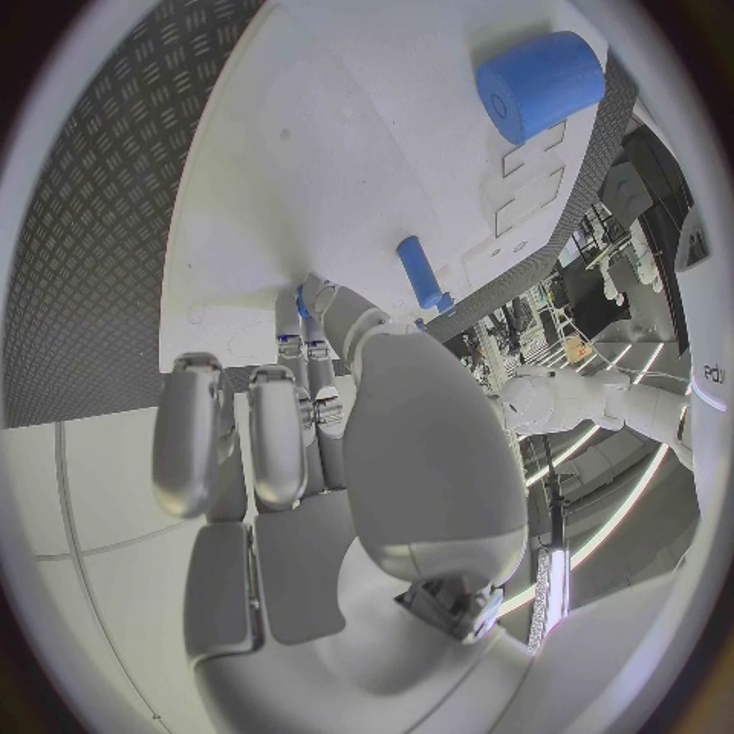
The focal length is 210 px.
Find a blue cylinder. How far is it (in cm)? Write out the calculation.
Location: (421, 276)
Endpoints: (405, 238), (433, 304)
Size in pixels = √((433 − 405)² + (304 − 238)²) = 72 px
Actual size ≈ 4.0 cm
Depth = focal length × actual size / size in pixels = 210 × 4.0 / 72 = 11.7 cm
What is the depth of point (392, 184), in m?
0.09
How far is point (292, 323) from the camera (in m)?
0.13
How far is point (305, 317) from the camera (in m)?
0.13
